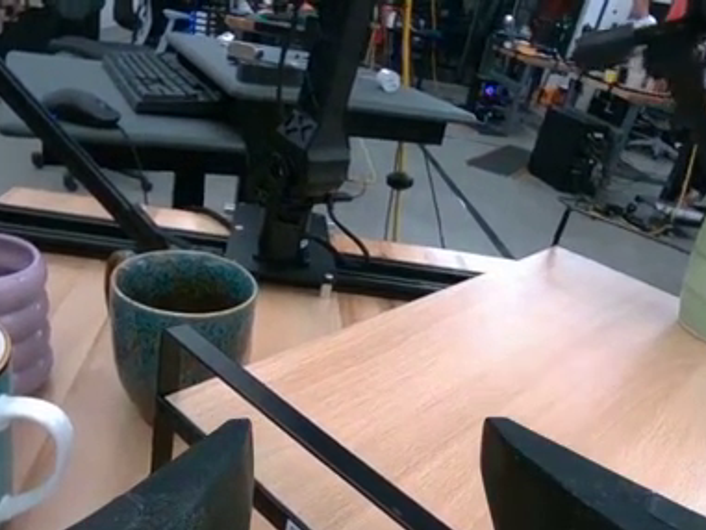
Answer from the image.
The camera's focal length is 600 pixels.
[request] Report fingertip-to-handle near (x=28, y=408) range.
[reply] 9.8 in.
